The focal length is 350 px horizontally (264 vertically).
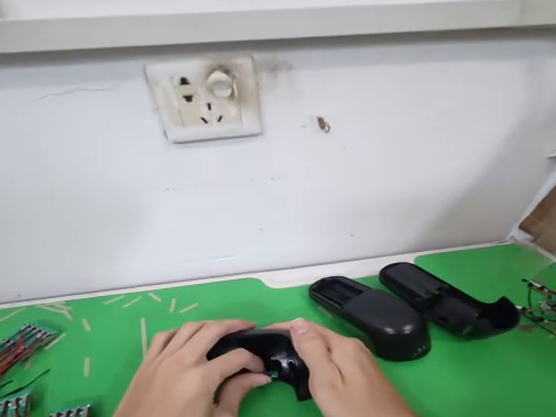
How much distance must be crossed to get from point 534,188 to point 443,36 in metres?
0.29

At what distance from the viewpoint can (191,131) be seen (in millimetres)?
312

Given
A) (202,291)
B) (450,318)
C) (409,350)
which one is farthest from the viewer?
(202,291)

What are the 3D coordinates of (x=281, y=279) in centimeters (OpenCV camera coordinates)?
(0.4, 11.7, 42.3)

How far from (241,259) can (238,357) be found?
20.4 centimetres

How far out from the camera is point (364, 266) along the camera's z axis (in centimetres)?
44.0

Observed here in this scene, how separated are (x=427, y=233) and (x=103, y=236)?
410 millimetres

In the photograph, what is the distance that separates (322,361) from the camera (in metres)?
0.24

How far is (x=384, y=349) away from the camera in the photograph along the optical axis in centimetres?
31.7

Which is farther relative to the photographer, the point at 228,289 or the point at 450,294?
the point at 228,289

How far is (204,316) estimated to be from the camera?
1.215ft

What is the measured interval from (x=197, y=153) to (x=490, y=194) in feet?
1.21

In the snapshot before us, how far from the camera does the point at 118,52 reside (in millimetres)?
262

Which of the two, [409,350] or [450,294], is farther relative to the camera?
[450,294]

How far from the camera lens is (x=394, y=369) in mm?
312

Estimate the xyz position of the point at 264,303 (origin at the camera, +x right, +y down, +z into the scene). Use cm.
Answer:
(-1.6, 14.2, 38.4)

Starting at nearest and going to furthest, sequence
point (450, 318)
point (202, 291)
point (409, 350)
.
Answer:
point (409, 350)
point (450, 318)
point (202, 291)

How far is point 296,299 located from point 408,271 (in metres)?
0.14

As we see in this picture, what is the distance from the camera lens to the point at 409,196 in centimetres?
42.9

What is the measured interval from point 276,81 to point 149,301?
33.3 cm

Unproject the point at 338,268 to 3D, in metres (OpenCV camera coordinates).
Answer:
(0.076, 0.102, 0.440)

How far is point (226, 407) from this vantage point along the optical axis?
0.24m

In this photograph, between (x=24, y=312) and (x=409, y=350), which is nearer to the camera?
(x=409, y=350)
